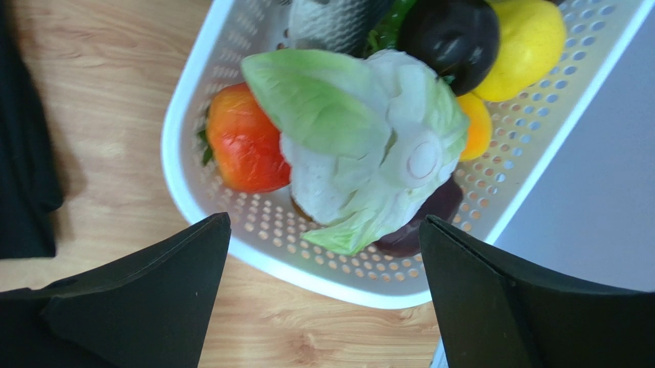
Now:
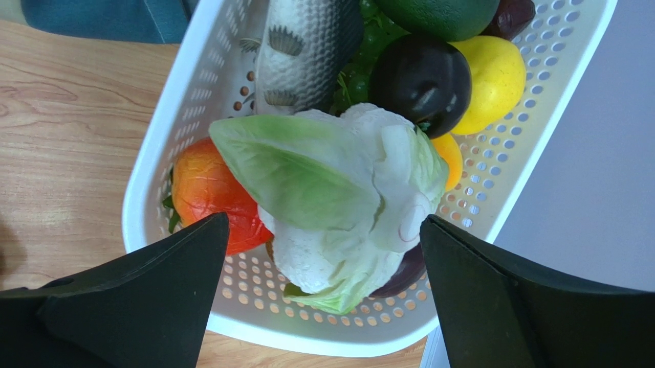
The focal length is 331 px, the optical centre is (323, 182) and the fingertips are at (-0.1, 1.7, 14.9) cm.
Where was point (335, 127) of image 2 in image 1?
[355, 62]
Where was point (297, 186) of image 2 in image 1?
[313, 108]
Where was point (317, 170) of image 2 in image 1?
[331, 93]
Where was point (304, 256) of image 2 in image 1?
[316, 183]
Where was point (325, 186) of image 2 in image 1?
[338, 109]
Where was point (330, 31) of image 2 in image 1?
out of view
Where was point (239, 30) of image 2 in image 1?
out of view
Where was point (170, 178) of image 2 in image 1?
[206, 113]
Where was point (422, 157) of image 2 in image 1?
[441, 104]
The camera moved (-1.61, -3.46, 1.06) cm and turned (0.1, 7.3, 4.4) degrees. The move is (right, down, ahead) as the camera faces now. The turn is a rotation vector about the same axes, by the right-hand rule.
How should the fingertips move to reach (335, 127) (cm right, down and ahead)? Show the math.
Match in image 1: (355, 62)
Lens distortion: small
Corrected for the turn = (355, 62) rotated by (-0.1, -7.3, -4.4) degrees = (304, 62)
Shift in y = 62 − 127 = -65 px
Pixels from centre = 62 − 182 = -120 px
Depth = (focal length × move down − pixels from centre × move ahead) / shift = (331 × (-3.46) − (-120) × 1.06) / (-65) = (-1145.26 − (-127.2)) / (-65) = -1018.06 / (-65) = 15.7 cm
Right of the camera = (x − centre x) × depth / focal length = (335 − 323) × 15.7 / 331 = 0.6 cm
Down from the camera = (y − centre y) × depth / focal length = (127 − 182) × 15.7 / 331 = -2.6 cm
From the fingertips = (right, down, depth) − fingertips = (0.6, -2.6, 15.7) − (-0.1, 1.7, 14.9) = (0.7, -4.3, 0.8) cm
Would the fingertips close on that exact spot? no
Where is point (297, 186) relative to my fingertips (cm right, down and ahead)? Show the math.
Match in image 1: (313, 108)
Lens distortion: small
Corrected for the turn = (313, 108) rotated by (-0.1, -7.3, -4.4) degrees = (265, 110)
Shift in y = 110 − 186 = -76 px
Pixels from centre = 110 − 182 = -72 px
Depth = (focal length × move down − pixels from centre × move ahead) / shift = (331 × (-3.46) − (-72) × 1.06) / (-76) = (-1145.26 − (-76.32)) / (-76) = -1068.94 / (-76) = 14.1 cm
Right of the camera = (x − centre x) × depth / focal length = (297 − 323) × 14.1 / 331 = -1.1 cm
Down from the camera = (y − centre y) × depth / focal length = (186 − 182) × 14.1 / 331 = 0.2 cm
From the fingertips = (right, down, depth) − fingertips = (-1.1, 0.2, 14.1) − (-0.1, 1.7, 14.9) = (-1.0, -1.5, -0.8) cm
Would the fingertips close on that exact spot? maybe
